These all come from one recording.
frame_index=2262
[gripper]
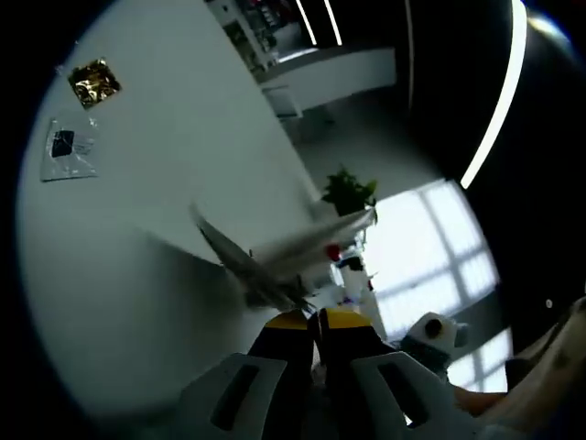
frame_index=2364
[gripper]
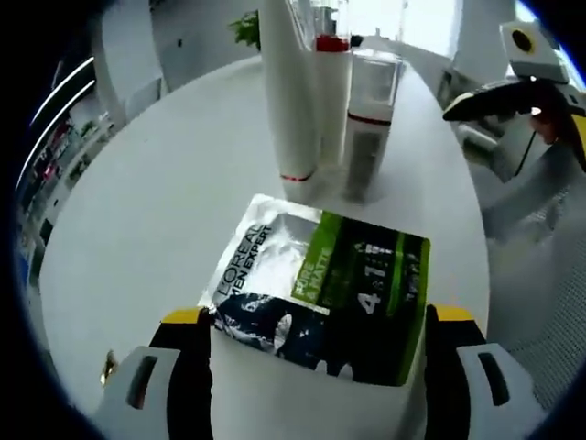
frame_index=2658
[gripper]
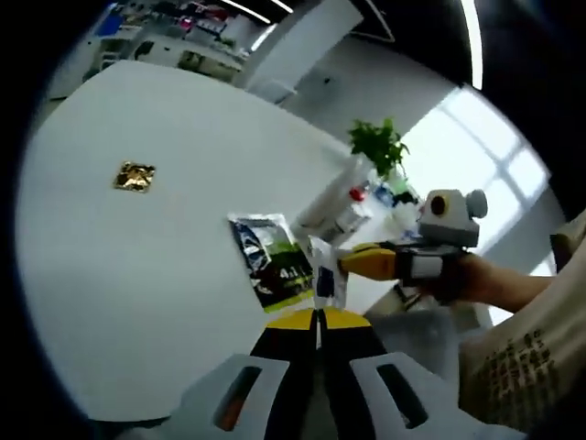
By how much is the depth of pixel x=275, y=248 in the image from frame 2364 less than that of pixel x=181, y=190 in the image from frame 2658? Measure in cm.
10.1 cm

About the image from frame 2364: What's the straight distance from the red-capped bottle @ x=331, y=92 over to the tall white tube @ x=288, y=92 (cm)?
3.7 cm

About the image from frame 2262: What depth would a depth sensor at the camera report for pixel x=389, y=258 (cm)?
220.0 cm

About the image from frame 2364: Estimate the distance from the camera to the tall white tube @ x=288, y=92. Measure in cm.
8.4 cm

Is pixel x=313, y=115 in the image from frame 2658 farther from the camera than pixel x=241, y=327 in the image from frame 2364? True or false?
true

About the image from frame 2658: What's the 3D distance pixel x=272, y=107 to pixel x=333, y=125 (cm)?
195.3 cm

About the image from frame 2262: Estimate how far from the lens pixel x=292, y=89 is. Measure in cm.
215.7 cm

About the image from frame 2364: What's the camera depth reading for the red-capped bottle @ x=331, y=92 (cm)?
10.5 cm

